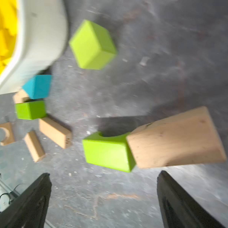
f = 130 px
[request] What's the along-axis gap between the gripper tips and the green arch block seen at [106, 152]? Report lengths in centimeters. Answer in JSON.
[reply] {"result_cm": 3.9}
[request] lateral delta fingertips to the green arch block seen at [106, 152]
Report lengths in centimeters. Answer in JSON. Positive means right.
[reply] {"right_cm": 0.4}
